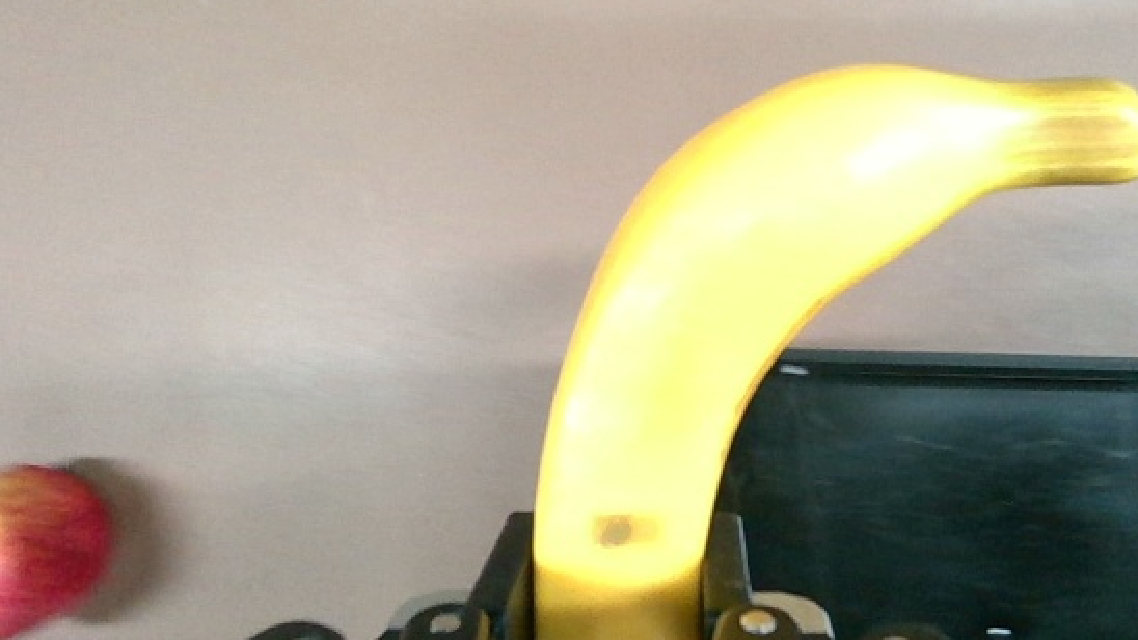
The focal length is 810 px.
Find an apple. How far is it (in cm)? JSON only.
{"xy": [57, 532], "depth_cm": 32.5}
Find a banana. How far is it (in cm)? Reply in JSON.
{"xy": [833, 171], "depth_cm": 12.5}
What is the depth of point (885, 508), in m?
0.334
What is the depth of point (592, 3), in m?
0.361
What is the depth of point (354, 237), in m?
0.362
